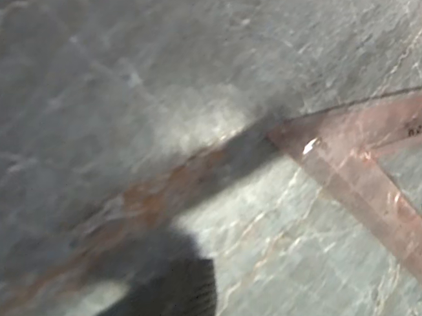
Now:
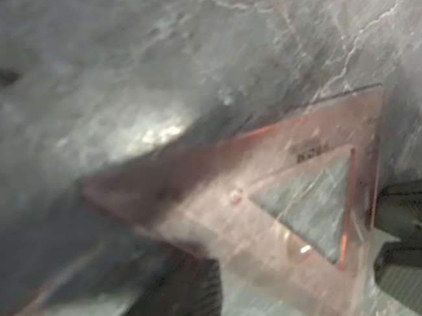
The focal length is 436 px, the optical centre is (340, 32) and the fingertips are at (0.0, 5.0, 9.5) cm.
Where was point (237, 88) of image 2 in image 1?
[362, 9]
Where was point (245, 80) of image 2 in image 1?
[368, 4]
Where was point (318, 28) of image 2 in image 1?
out of view
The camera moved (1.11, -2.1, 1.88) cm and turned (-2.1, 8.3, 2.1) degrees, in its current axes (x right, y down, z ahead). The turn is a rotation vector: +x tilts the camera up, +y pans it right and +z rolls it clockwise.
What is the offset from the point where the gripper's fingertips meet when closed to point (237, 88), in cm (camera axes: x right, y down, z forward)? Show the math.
In image 1: (362, 9)
Lens distortion: small
Corrected for the turn = (362, 9) rotated by (2.1, -8.3, -2.1) degrees = (298, -7)
Disparity in y = -7 - 88 = -95 px
Pixels from centre = -7 - 32 = -39 px
Depth = (focal length * move down - pixels from centre * move ahead) / disparity = (436 * (-2.1) - (-39) * 1.88) / (-95) = (-915.6 - (-73.32)) / (-95) = -842.28 / (-95) = 8.9 cm
Right of the camera = (x - centre x) * depth / focal length = (237 - 340) * 8.9 / 436 = -2.1 cm
Down from the camera = (y - centre y) * depth / focal length = (88 - 32) * 8.9 / 436 = 1.1 cm
Offset = (right, down, depth) - fingertips = (-2.1, 1.1, 8.9) - (0.0, 5.0, 9.5) = (-2.1, -3.9, -0.6) cm
Between the fingers? no
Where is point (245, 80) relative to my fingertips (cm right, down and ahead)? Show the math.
In image 1: (368, 4)
Lens distortion: small
Corrected for the turn = (368, 4) rotated by (2.1, -8.3, -2.1) degrees = (303, -12)
Disparity in y = -12 - 80 = -92 px
Pixels from centre = -12 - 32 = -44 px
Depth = (focal length * move down - pixels from centre * move ahead) / disparity = (436 * (-2.1) - (-44) * 1.88) / (-92) = (-915.6 - (-82.72)) / (-92) = -832.88 / (-92) = 9.1 cm
Right of the camera = (x - centre x) * depth / focal length = (245 - 340) * 9.1 / 436 = -2.0 cm
Down from the camera = (y - centre y) * depth / focal length = (80 - 32) * 9.1 / 436 = 1.0 cm
Offset = (right, down, depth) - fingertips = (-2.0, 1.0, 9.1) - (0.0, 5.0, 9.5) = (-2.0, -4.0, -0.4) cm
Between the fingers? no
